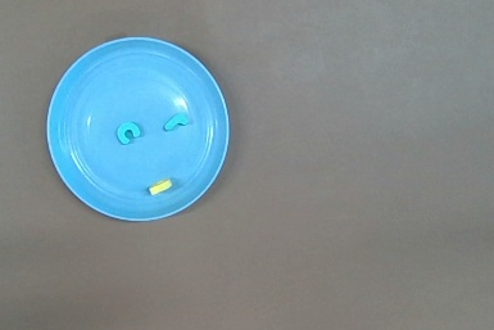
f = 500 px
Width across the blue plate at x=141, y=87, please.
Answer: Around 198mm across.
